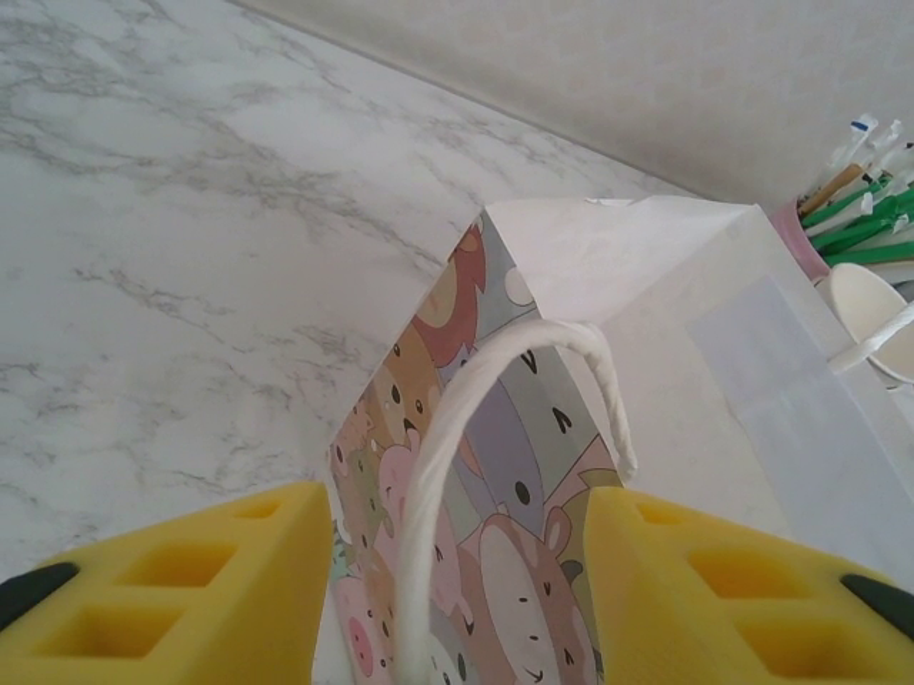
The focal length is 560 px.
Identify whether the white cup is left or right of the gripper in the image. To reach the white cup, the hand has to go right.
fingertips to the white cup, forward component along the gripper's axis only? The approach-axis offset between the TCP and the white cup is 10.5 in.
